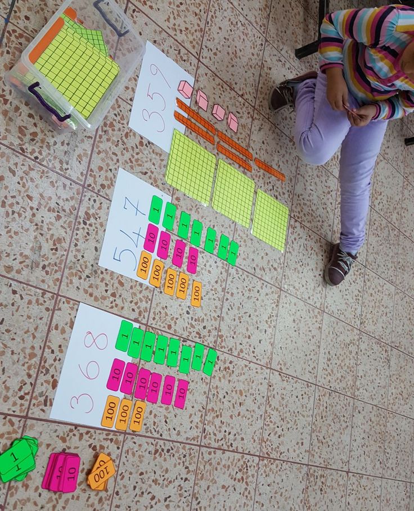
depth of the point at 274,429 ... 5.6 ft
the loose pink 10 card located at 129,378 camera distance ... 4.6 ft
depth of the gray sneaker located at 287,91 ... 5.9 ft
